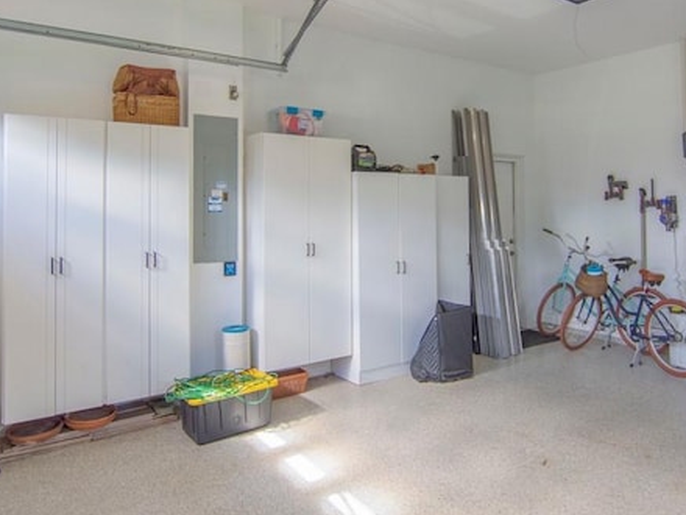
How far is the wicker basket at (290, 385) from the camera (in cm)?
430.9
